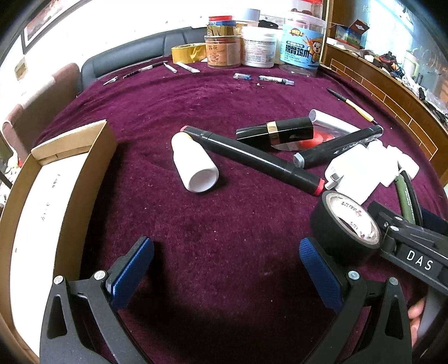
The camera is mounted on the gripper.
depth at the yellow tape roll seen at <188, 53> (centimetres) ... 33.8
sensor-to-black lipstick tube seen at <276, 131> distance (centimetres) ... 13.9
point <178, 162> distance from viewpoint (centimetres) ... 12.6
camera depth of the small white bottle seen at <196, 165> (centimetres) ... 11.6
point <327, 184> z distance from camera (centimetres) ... 12.7
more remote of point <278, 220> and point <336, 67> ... point <336, 67>
